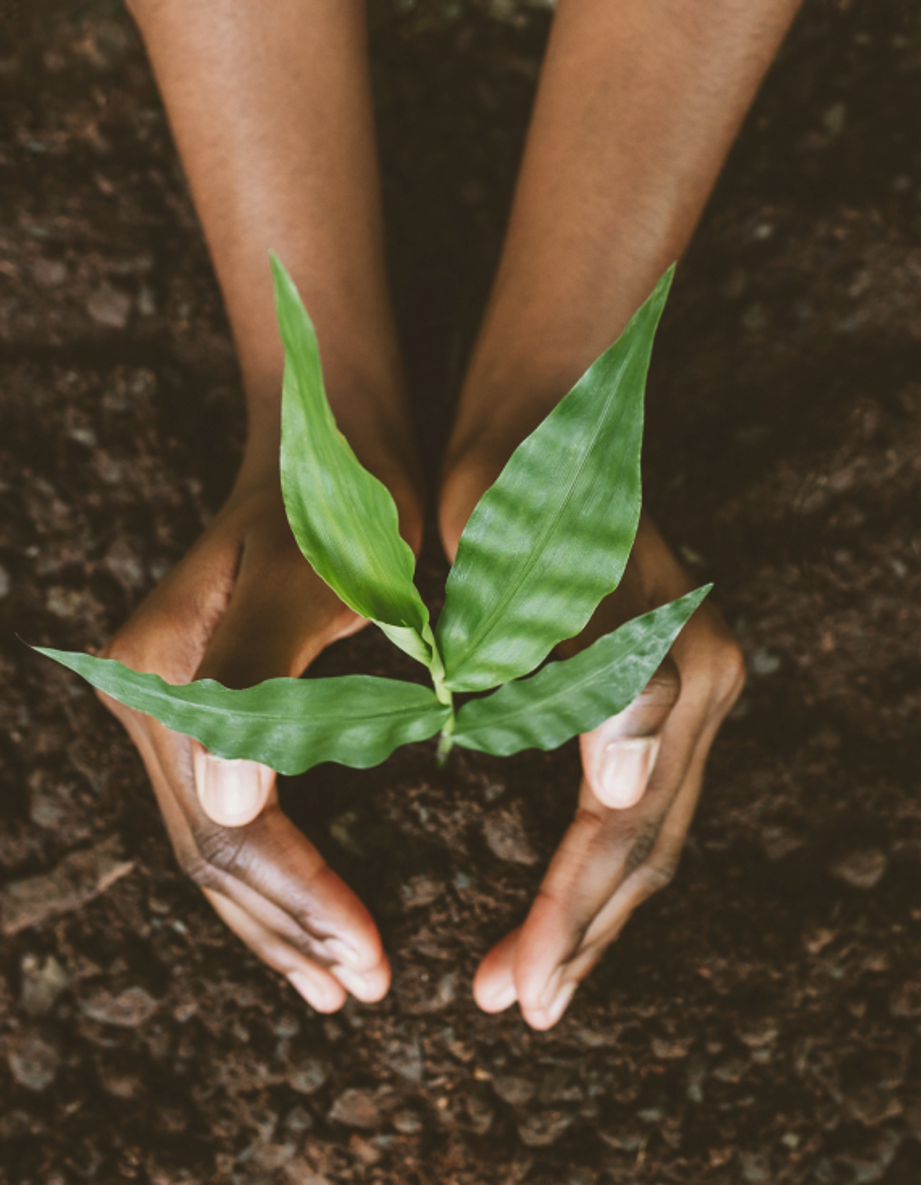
From the viewpoint of this photo, the green leaf @ <554, 523> is 34.0 centimetres away.
The estimated width of the green leaf @ <554, 523> is 4.8 centimetres.
The physical length of the green leaf @ <554, 523> comes to roughly 15.0 centimetres.
